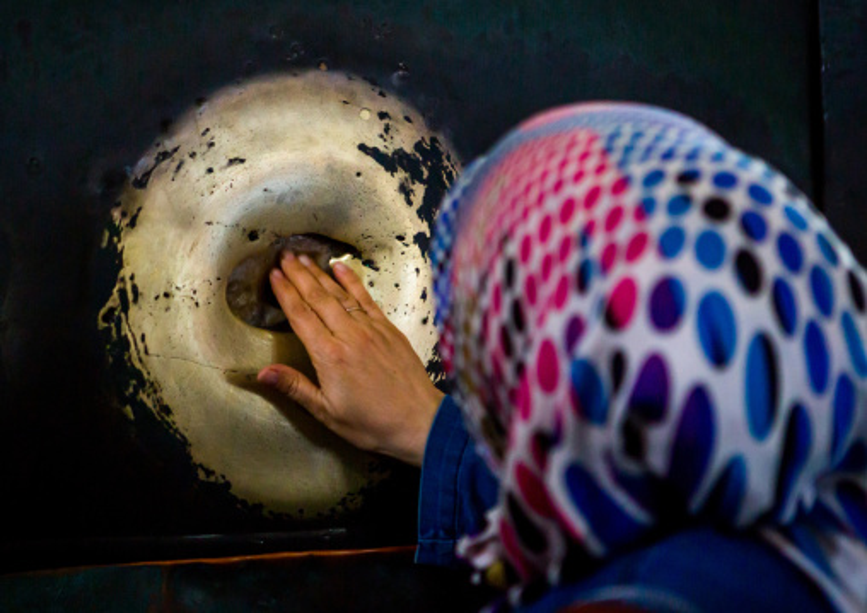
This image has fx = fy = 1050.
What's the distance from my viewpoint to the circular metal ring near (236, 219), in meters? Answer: 0.739 meters
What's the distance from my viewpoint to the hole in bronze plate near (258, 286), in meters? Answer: 0.760 meters
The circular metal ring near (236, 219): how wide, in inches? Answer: 9.2 inches
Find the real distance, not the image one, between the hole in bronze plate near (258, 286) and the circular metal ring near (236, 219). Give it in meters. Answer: 0.052 meters
